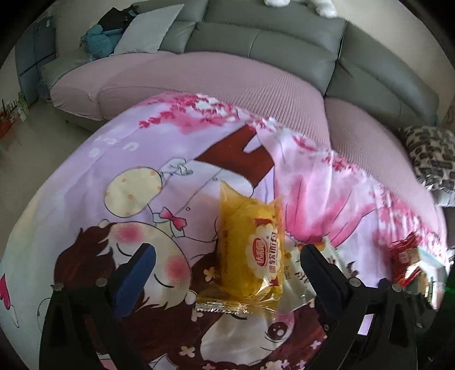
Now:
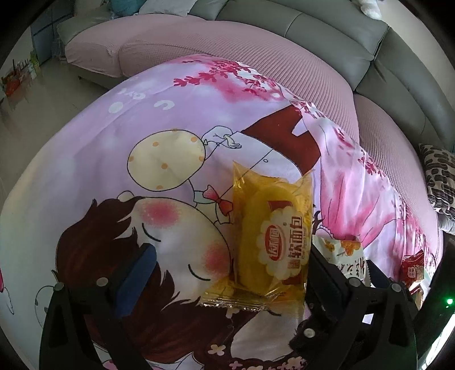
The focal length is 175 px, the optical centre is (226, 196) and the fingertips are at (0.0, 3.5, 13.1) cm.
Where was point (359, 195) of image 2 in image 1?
[324, 194]
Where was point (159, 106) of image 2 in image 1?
[127, 148]
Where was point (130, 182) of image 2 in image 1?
[106, 212]
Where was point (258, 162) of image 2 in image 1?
[207, 182]
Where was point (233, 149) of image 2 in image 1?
[185, 175]
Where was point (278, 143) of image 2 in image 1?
[228, 162]
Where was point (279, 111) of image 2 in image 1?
[232, 134]
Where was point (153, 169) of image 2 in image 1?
[123, 200]
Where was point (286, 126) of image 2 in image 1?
[238, 145]
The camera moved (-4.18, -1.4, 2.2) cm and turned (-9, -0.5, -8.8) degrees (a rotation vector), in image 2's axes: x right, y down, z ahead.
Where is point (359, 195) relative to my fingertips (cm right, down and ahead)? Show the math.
Same point in image 1: (324, 194)
Lens distortion: too large to triangulate
Depth by eye ≈ 18.5 cm
Right of the camera ≈ 17.7 cm
Down from the camera ≈ -0.1 cm
Offset = (right, down, depth) - fingertips = (17.7, -0.1, 18.5) - (0.0, 3.5, 13.1) = (17.7, -3.6, 5.4) cm
Between the fingers? no
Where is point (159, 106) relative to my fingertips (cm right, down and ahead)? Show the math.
Same point in image 1: (127, 148)
Lens distortion: too large to triangulate
Depth by eye ≈ 15.9 cm
Right of the camera ≈ -7.2 cm
Down from the camera ≈ -9.6 cm
Offset = (right, down, depth) - fingertips = (-7.2, -9.6, 15.9) - (0.0, 3.5, 13.1) = (-7.2, -13.1, 2.8) cm
Between the fingers? no
